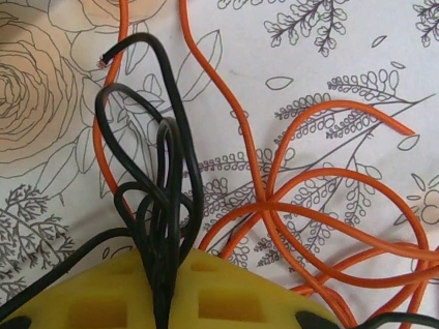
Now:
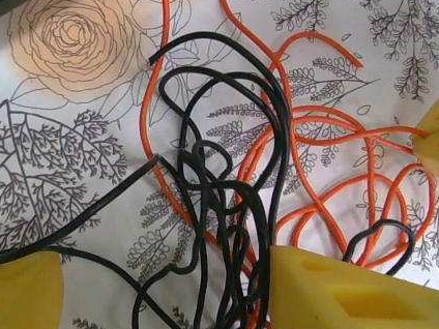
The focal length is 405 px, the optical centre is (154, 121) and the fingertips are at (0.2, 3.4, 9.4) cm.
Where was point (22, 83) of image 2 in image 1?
out of view
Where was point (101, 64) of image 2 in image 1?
[36, 125]
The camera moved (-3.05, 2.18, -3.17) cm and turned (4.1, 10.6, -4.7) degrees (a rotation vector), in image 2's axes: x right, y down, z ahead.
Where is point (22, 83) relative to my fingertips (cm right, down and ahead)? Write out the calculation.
Same point in image 1: out of view, so can't triangulate
Depth by eye ~ 11.6 cm
Right of the camera = (x - centre x) * depth / focal length = (22 - 154) * 11.6 / 405 = -3.8 cm
Down from the camera = (y - centre y) * depth / focal length = (83 - 121) * 11.6 / 405 = -1.1 cm
Offset = (right, down, depth) - fingertips = (-3.8, -1.1, 11.6) - (0.2, 3.4, 9.4) = (-4.0, -4.5, 2.2) cm
Between the fingers? no
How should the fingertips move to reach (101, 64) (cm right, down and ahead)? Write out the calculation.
Same point in image 1: (36, 125)
Lens distortion: small
Without the rotation = (36, 125) rotated by (-4.1, -10.6, 4.7) degrees = (-53, 142)
Shift in x = -53 - 101 = -154 px
Pixels from centre = -53 - 154 = -207 px
Depth = (focal length * move right - pixels from centre * move ahead) / shift = (405 * (-3.05) - (-207) * (-3.17)) / (-154) = (-1235.25 - 656.19) / (-154) = -1891.44 / (-154) = 12.3 cm
Right of the camera = (x - centre x) * depth / focal length = (101 - 154) * 12.3 / 405 = -1.6 cm
Down from the camera = (y - centre y) * depth / focal length = (64 - 121) * 12.3 / 405 = -1.7 cm
Offset = (right, down, depth) - fingertips = (-1.6, -1.7, 12.3) - (0.2, 3.4, 9.4) = (-1.8, -5.1, 2.9) cm
Between the fingers? no
